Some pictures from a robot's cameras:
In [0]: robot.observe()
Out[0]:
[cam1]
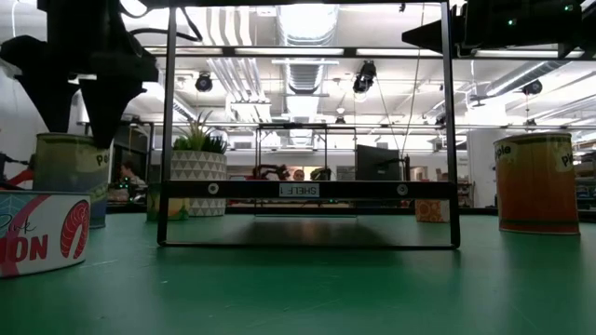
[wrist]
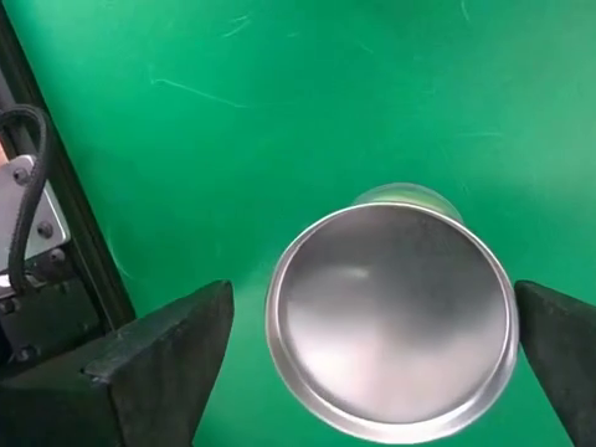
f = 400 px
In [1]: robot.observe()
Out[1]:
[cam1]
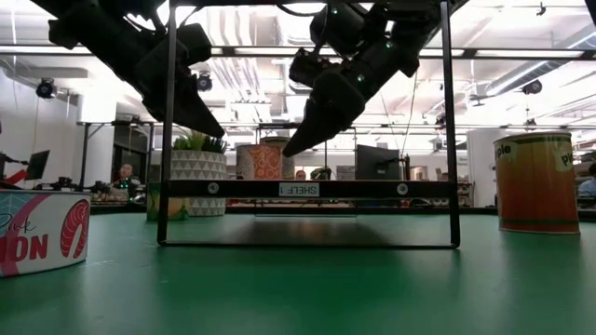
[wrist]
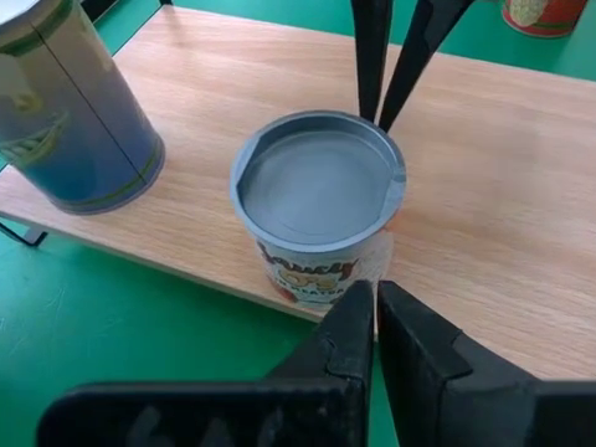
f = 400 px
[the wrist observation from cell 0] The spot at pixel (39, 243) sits 8.8 inches from the camera.
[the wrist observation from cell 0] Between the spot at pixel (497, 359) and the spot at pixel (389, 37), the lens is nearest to the spot at pixel (497, 359).
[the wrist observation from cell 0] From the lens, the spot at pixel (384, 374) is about 4.7 inches away.
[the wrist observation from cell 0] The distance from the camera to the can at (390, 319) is 4.8 inches.
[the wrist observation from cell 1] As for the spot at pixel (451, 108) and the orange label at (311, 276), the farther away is the spot at pixel (451, 108).
